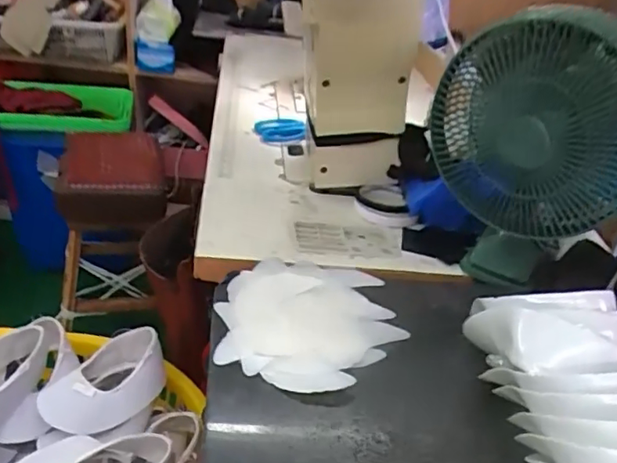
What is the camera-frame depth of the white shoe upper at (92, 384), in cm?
75.7
